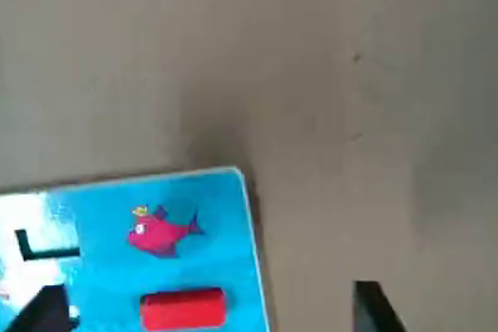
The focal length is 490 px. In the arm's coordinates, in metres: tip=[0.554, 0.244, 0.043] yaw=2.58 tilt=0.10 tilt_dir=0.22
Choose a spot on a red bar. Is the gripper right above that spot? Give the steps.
Red bar: at (182, 308)
Going straight down, the gripper lands at: (225, 245)
Error right in the image ≈ -0.017 m
Error up in the image ≈ -0.024 m
Image right, in the arm's axes = (cos(yaw), sin(yaw)) = (cos(2.58), sin(2.58)) = (-0.846, 0.533)
Image up, in the arm's axes = (-sin(yaw), cos(yaw)) = (-0.533, -0.846)
Move = error right × image right + error up × image up = -0.017 × (-0.846, 0.533) + (-0.024) × (-0.533, -0.846) = (0.027, 0.011) m
Goal = tip + move = (0.554, 0.244) + (0.027, 0.011) = (0.581, 0.255) m
Distance to move = √(0.027² + 0.011²) = 0.029 m
Lined up (within 0.02 m)? 0.029 ≥ 0.02, so no
